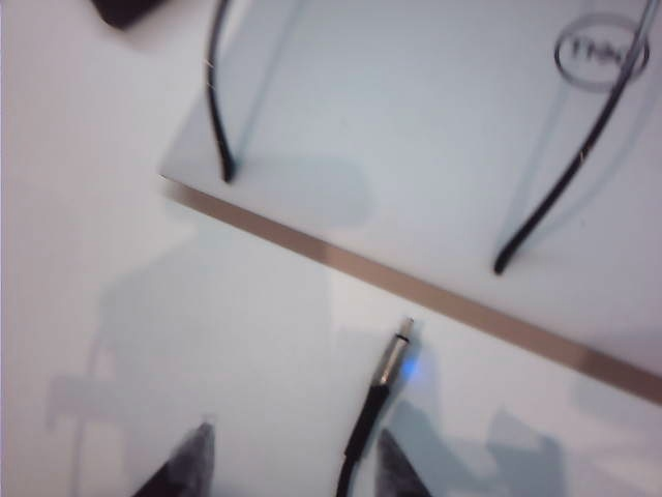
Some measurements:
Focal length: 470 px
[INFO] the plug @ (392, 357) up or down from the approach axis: down
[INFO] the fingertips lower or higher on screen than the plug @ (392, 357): lower
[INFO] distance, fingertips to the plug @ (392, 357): 0.084 metres
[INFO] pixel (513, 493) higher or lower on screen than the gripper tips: lower
